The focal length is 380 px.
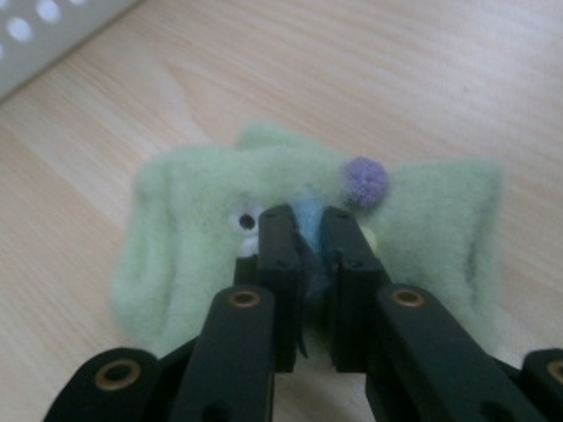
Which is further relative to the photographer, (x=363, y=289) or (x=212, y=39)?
(x=212, y=39)

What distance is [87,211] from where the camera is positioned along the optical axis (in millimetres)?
143

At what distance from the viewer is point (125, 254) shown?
111mm

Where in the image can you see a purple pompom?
(366,178)

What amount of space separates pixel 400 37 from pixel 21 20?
0.547 feet

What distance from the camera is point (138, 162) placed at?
0.501 feet

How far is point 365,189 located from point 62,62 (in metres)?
0.170

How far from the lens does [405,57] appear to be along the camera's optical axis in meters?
0.173

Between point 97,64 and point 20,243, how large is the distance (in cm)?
9.4

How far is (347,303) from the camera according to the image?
75mm

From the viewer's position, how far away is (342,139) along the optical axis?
0.502 feet

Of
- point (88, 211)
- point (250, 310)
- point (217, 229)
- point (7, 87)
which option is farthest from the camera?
point (7, 87)

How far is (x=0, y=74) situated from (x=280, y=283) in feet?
0.556

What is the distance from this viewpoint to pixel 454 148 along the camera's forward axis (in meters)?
0.149

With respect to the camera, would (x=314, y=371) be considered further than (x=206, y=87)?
No

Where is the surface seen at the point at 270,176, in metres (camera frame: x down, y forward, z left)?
(-0.009, 0.097, 0.003)

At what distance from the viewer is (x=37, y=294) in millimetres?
129

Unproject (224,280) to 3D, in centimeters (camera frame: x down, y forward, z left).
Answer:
(1.7, 9.1, 1.4)
